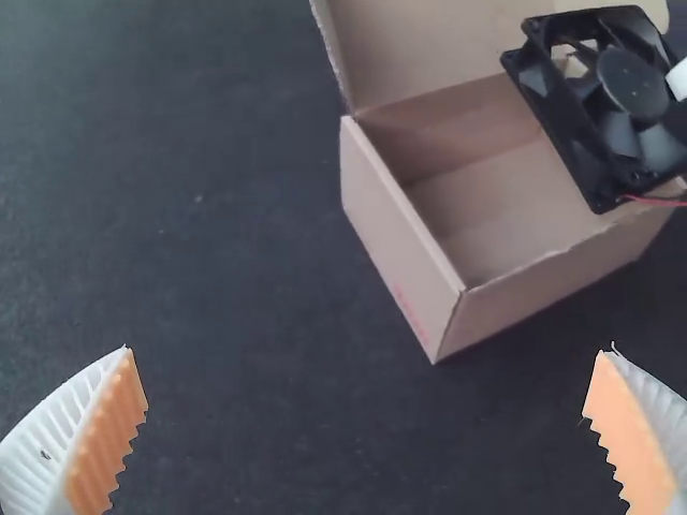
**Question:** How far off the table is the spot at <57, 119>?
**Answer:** roughly 0.0 cm

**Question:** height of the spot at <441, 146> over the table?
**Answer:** roughly 3.4 cm

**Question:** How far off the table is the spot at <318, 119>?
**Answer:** roughly 0.0 cm

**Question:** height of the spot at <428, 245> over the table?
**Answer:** roughly 8.9 cm

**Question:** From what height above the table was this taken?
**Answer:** roughly 32.8 cm

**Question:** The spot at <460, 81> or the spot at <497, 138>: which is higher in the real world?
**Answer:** the spot at <460, 81>

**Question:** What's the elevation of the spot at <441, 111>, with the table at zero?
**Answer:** roughly 6.9 cm

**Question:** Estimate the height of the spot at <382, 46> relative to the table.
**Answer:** roughly 11.8 cm

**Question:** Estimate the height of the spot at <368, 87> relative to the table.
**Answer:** roughly 10.1 cm

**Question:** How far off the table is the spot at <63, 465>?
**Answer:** roughly 23.7 cm

